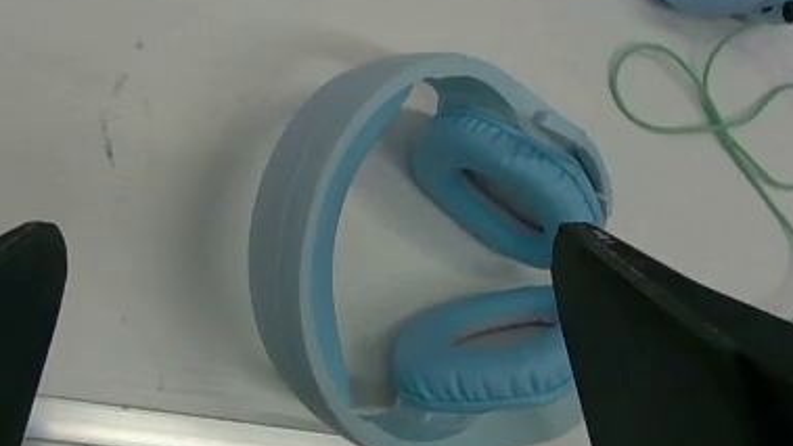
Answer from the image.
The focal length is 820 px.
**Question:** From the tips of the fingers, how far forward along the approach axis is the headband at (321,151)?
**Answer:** 0.123 metres

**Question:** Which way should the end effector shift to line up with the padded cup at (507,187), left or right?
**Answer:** right

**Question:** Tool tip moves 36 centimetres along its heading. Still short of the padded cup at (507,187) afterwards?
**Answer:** no

